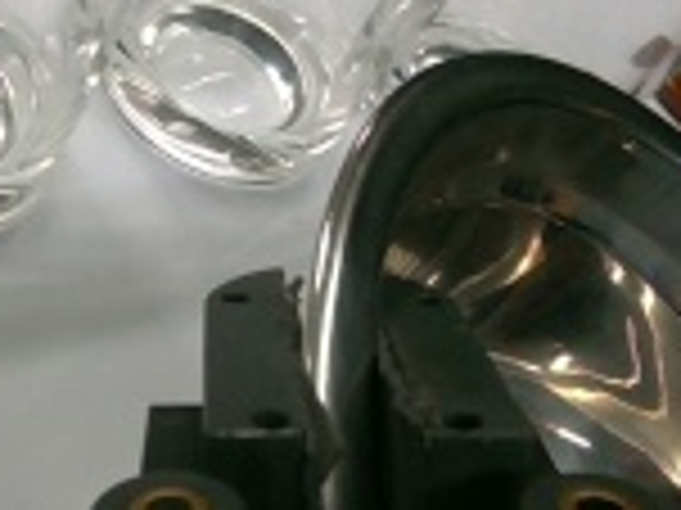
[INFO] depth of point (317, 20): 19.6 cm
[INFO] shallower of point (543, 15) and the bowl at (642, 354): The bowl at (642, 354)
[INFO] farther from lens, point (552, 101) or point (209, 421): Point (552, 101)
[INFO] line length point (214, 453) to the bowl at (642, 354): 10.5 cm
[INFO] camera range to point (74, 38): 15.9 cm
